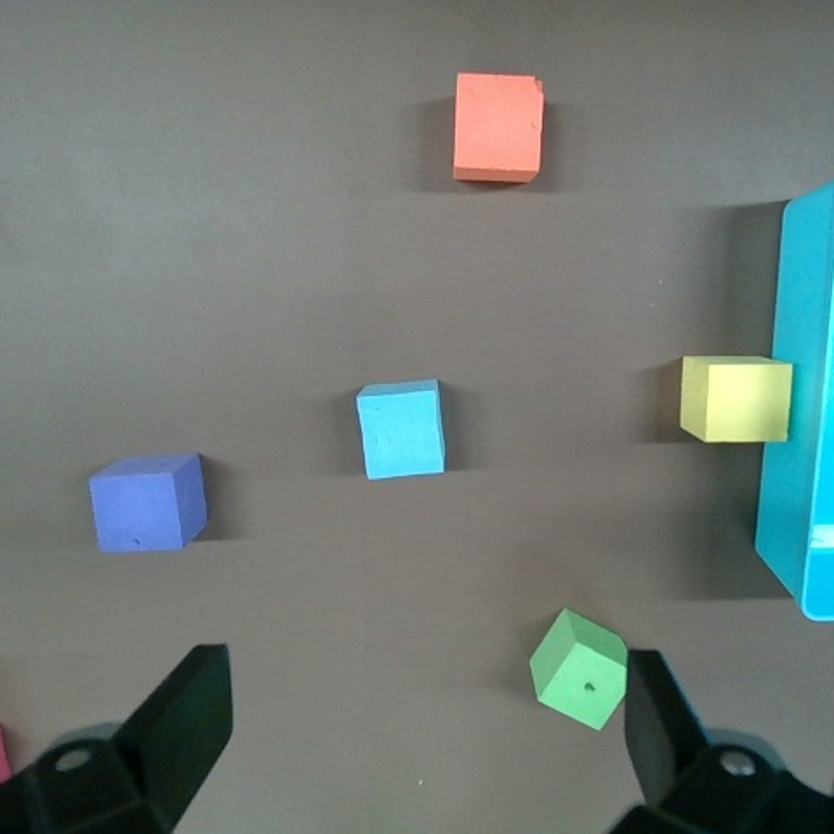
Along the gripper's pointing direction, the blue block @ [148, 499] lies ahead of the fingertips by 0.332 meters.
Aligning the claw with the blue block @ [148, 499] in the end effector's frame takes 0.231 meters left and 0.038 meters down.
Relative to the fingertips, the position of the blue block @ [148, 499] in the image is higher.
